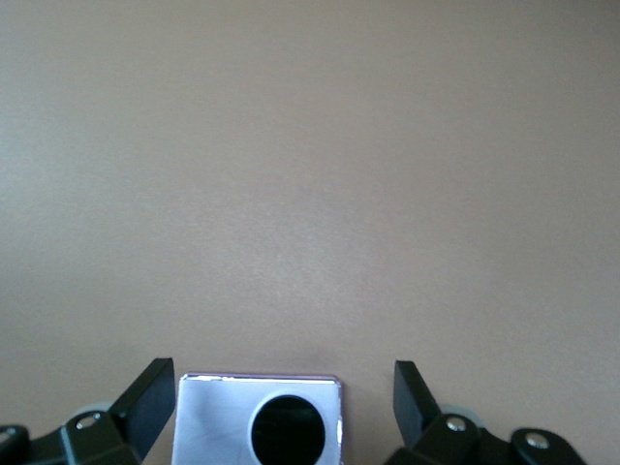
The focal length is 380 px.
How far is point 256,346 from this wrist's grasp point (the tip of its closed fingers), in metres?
0.032

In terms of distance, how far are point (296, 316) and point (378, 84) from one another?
146 mm

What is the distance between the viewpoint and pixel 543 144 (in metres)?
0.209

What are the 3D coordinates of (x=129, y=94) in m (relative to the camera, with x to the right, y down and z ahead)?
(-0.118, -0.090, 0.240)

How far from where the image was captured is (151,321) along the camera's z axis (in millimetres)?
198

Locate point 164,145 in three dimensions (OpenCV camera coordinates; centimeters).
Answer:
(-9.0, -5.4, 22.7)

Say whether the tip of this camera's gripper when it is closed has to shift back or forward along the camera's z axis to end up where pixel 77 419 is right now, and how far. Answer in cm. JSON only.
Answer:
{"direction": "back", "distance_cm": 5.7}

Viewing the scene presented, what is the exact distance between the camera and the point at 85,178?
0.225 meters

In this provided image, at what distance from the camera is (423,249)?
0.198m

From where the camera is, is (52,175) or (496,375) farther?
(52,175)

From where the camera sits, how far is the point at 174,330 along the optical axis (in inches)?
7.70

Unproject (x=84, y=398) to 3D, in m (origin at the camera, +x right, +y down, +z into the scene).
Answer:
(-0.116, 0.084, 0.189)

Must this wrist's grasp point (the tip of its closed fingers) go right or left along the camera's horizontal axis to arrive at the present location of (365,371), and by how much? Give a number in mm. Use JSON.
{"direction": "right", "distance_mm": 37}

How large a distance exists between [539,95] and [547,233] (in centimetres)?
8.5

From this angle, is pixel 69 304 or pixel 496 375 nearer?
pixel 496 375

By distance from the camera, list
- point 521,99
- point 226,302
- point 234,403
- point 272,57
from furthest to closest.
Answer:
1. point 272,57
2. point 521,99
3. point 226,302
4. point 234,403

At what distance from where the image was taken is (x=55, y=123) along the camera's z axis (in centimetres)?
23.8

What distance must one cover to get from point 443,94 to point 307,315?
15.2cm

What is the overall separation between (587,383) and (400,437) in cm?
9.1

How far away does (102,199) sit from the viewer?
220 millimetres

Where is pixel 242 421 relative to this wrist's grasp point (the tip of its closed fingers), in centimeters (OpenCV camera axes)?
(-2.1, 2.5, 0.5)

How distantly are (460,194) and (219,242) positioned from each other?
5.32 inches

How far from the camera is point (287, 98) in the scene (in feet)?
0.754

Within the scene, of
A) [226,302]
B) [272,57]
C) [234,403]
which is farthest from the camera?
[272,57]

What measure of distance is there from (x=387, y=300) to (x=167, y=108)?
178 mm

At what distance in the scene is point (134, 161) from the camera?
226mm

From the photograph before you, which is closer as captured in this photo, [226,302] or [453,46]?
[226,302]
